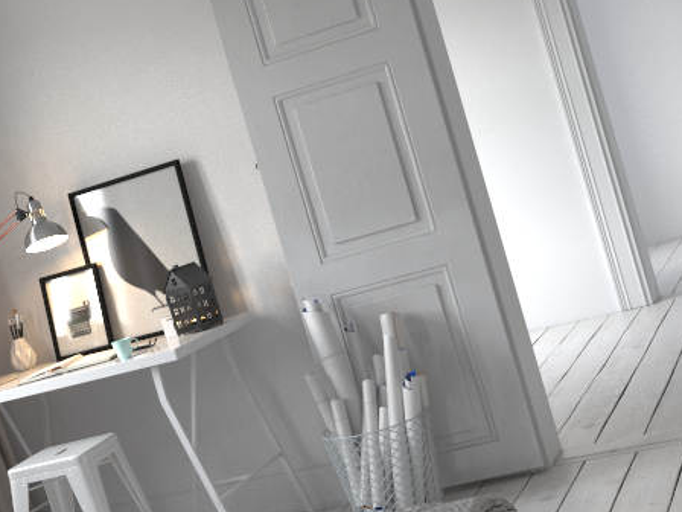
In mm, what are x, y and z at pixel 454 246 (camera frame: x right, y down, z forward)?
(381, -34, 4636)

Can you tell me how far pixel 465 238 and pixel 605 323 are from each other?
9.56 feet

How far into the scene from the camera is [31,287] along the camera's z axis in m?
5.29

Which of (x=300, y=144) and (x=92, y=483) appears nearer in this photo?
(x=92, y=483)

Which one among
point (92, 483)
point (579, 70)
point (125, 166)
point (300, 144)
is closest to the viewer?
point (92, 483)

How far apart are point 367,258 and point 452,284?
1.00 ft

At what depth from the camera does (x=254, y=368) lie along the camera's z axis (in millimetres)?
5027

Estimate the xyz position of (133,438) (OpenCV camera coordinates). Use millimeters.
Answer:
(-814, 713, 5245)

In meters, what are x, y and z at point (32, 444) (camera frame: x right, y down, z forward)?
(-1.25, 0.77, 5.41)

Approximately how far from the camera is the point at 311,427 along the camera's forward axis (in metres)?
4.99

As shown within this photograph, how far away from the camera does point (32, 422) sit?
5390 mm

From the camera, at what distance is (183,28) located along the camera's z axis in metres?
4.91

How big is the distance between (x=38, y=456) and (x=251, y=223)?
114 centimetres

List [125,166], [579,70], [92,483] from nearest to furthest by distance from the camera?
1. [92,483]
2. [125,166]
3. [579,70]

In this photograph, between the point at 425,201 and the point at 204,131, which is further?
the point at 204,131

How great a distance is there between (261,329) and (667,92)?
5.90 m

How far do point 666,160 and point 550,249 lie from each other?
2.81 m

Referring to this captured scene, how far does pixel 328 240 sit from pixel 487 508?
2.50 meters

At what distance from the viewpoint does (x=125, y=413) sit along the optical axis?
5.24m

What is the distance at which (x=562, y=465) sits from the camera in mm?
4711

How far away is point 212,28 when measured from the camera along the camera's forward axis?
4873mm

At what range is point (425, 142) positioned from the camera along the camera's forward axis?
4.61 m

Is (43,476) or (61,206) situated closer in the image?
(43,476)
